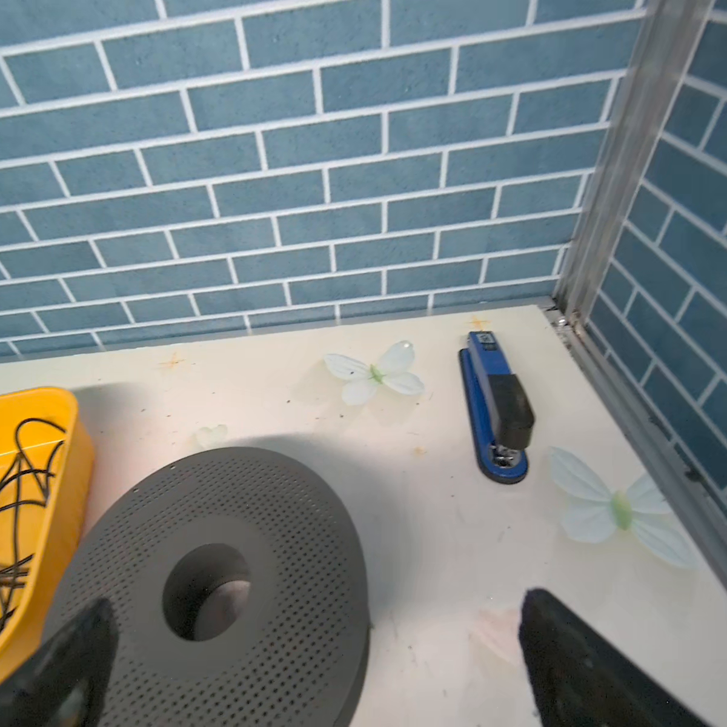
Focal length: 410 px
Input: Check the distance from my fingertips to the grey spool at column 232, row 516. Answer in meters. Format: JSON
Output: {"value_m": 0.203}
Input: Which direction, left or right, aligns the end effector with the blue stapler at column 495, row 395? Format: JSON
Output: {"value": "right"}
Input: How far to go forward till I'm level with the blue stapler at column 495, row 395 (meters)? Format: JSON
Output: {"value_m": 0.243}
